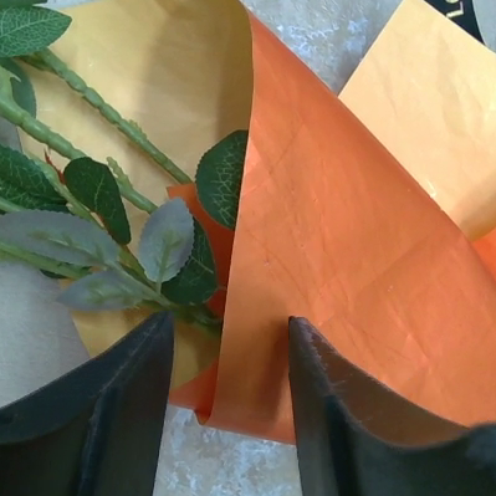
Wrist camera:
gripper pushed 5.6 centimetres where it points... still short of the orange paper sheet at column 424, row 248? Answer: no
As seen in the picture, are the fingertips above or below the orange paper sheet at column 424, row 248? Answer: below
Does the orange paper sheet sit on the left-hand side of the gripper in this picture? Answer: no
